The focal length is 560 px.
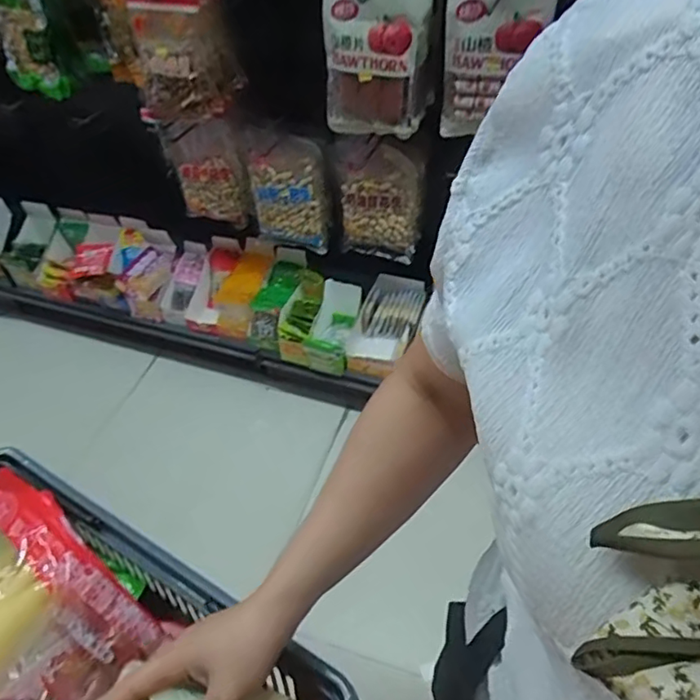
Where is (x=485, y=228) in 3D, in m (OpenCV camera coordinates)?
(0.055, -0.050, 0.231)

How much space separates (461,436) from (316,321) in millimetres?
1005

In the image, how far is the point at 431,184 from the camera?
1.32 metres

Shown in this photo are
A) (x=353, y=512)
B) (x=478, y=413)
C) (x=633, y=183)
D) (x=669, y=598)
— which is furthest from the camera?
(x=353, y=512)

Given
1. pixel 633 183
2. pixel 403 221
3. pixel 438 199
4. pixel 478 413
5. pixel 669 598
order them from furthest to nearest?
pixel 438 199
pixel 403 221
pixel 478 413
pixel 633 183
pixel 669 598

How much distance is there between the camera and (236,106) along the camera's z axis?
3.800ft

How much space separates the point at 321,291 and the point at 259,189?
28.7 cm

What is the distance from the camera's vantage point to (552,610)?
187 mm

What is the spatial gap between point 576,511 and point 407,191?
1070 millimetres

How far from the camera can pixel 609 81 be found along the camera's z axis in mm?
190

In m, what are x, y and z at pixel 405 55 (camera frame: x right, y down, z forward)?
(0.090, -0.476, 0.909)

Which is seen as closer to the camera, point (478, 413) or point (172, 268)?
point (478, 413)

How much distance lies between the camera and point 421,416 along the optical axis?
1.252 ft

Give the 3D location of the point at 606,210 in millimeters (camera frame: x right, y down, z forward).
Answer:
(84, -46, 185)

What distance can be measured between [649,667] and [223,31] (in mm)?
1109

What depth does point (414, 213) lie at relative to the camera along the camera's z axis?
1224mm

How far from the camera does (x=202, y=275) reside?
4.947 ft

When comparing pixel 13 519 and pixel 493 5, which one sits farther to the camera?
pixel 493 5

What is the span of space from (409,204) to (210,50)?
1.579 ft

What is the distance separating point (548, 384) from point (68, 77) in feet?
4.29

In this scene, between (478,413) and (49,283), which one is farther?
(49,283)

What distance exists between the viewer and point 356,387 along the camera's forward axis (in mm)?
1434

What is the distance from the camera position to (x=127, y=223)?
5.164 feet
